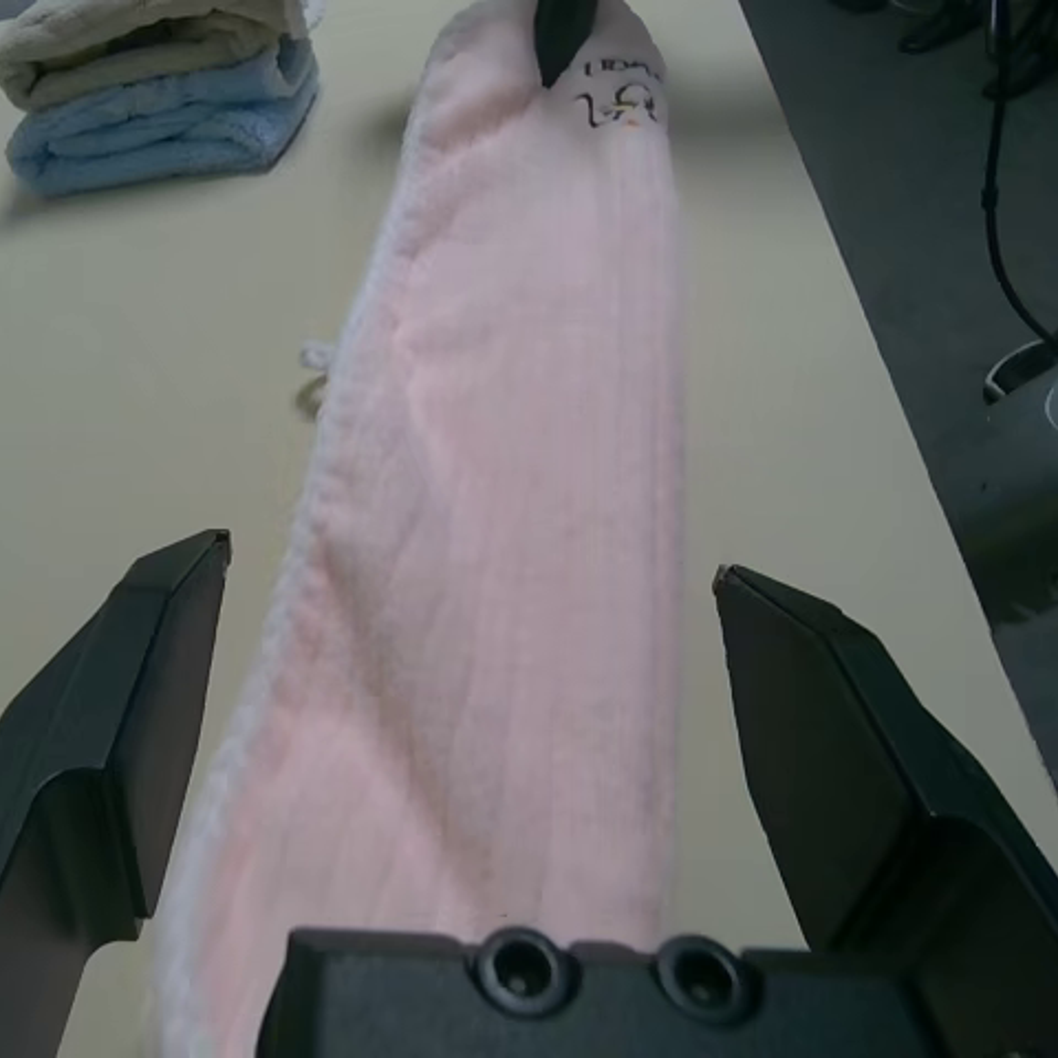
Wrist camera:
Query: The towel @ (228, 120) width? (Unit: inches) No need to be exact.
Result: ~2 inches
